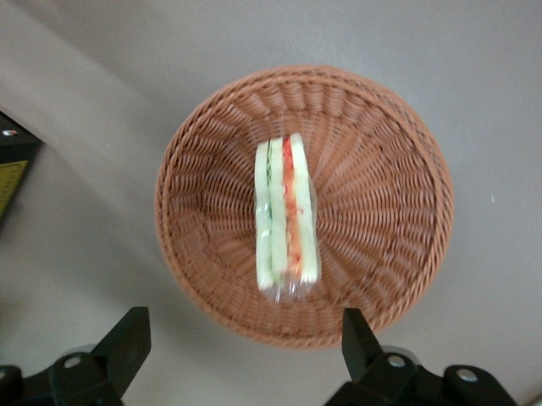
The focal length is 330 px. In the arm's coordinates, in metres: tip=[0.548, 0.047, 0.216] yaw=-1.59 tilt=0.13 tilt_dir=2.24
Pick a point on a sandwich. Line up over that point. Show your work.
Sandwich: at (285, 216)
Spot straight below the gripper: (271, 235)
Error right in the picture ≈ 0.011 m
Error up in the picture ≈ 0.014 m
Picture right, in the arm's axes = (cos(yaw), sin(yaw)) = (cos(-1.59), sin(-1.59)) = (-0.019, -1.000)
Picture up, in the arm's axes = (-sin(yaw), cos(yaw)) = (1.000, -0.019)
Move = error right × picture right + error up × picture up = 0.011 × (-0.019, -1.000) + 0.014 × (1.000, -0.019) = (0.014, -0.011) m
New position = tip + move = (0.548, 0.047) + (0.014, -0.011) = (0.562, 0.036) m
Length of the move = √(0.014² + (-0.011)²) = 0.018 m
Lined up before moving (within 0.02 m)? 0.018 < 0.02, so yes
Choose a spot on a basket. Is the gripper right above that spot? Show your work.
Basket: at (381, 194)
Spot straight below the gripper: (271, 235)
Error right in the picture ≈ 0.109 m
Error up in the picture ≈ 0.017 m
Picture right, in the arm's axes = (cos(yaw), sin(yaw)) = (cos(-1.59), sin(-1.59)) = (-0.019, -1.000)
Picture up, in the arm's axes = (-sin(yaw), cos(yaw)) = (1.000, -0.019)
Move = error right × picture right + error up × picture up = 0.109 × (-0.019, -1.000) + 0.017 × (1.000, -0.019) = (0.015, -0.109) m
New position = tip + move = (0.548, 0.047) + (0.015, -0.109) = (0.563, -0.062) m
Length of the move = √(0.015² + (-0.109)²) = 0.110 m
Lined up (within 0.02 m)? 0.110 ≥ 0.02, so no
